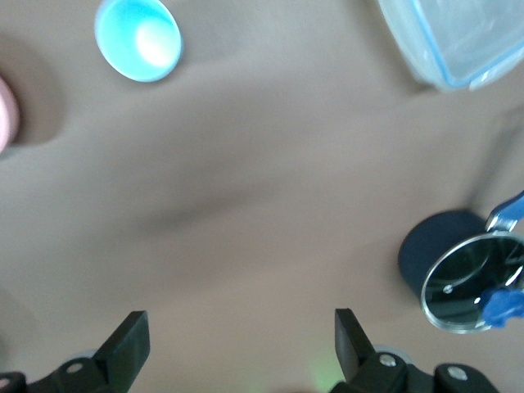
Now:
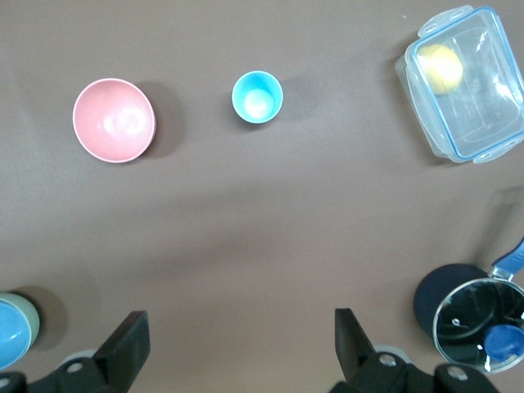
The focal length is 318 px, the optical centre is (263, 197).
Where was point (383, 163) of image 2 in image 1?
[348, 100]
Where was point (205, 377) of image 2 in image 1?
[180, 367]
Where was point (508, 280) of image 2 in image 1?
[510, 231]
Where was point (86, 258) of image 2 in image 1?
out of view
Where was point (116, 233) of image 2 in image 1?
[25, 244]
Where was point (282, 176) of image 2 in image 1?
[216, 140]
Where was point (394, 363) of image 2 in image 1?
on the gripper
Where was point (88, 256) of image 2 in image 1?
[2, 275]
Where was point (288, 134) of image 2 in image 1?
[211, 81]
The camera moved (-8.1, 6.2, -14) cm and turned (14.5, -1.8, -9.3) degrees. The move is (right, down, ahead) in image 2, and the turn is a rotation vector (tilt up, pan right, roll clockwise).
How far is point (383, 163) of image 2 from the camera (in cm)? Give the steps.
Match in image 1: (348, 100)
Lens distortion: small
Without the rotation = (348, 100) rotated by (-14.5, 1.8, 9.3) degrees = (363, 198)
Parallax in y = 198 - 163 = 35 px
Pixels from centre = 198 - 197 = 1 px
Depth = (focal length * move down - pixels from centre * move ahead) / parallax = (318 * 6.2 - 1 * (-14)) / 35 = (1971.6 - (-14)) / 35 = 1985.6 / 35 = 56.7 cm
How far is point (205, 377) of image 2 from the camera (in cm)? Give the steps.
Match in image 1: (180, 367)
Lens distortion: small
Without the rotation = (180, 367) rotated by (-14.5, 1.8, 9.3) degrees = (138, 467)
Parallax in y = 467 - 377 = 90 px
Pixels from centre = 467 - 197 = 270 px
Depth = (focal length * move down - pixels from centre * move ahead) / parallax = (318 * 6.2 - 270 * (-14)) / 90 = (1971.6 - (-3780)) / 90 = 5751.6 / 90 = 63.9 cm
